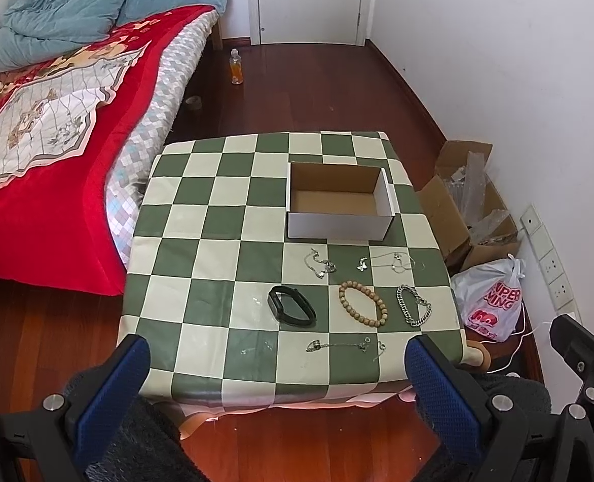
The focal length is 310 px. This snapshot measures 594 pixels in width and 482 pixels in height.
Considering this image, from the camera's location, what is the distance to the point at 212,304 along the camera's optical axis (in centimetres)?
46.2

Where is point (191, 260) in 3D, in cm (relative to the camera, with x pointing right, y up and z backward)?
(-17.8, -3.4, -50.4)

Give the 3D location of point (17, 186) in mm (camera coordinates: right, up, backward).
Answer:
(-674, 138, -519)

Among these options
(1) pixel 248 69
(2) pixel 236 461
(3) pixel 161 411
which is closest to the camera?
(3) pixel 161 411

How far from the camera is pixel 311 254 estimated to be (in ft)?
1.705

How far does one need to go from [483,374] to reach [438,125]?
129.6cm

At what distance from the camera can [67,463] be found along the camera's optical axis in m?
0.040

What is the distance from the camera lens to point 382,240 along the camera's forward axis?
542mm

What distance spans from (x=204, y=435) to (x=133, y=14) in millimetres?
2230

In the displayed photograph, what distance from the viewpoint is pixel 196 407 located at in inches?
16.02

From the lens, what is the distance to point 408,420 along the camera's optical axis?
73.2 cm

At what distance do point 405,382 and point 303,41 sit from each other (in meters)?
2.479

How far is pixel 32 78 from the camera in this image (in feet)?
3.334

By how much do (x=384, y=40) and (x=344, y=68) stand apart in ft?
1.325

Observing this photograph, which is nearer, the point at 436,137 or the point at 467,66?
the point at 467,66

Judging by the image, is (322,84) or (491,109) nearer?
(491,109)

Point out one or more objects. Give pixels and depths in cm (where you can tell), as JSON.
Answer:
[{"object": "black band", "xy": [291, 306]}, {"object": "empty white cardboard box", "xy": [339, 227], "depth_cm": 51.0}, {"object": "red-quilted bed", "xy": [20, 156], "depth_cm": 62.0}, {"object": "wooden bead bracelet", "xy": [363, 304]}, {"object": "green-and-cream checked table", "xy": [192, 297], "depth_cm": 46.6}, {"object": "silver chain bracelet", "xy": [413, 305]}]

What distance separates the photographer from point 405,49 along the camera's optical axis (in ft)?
5.157
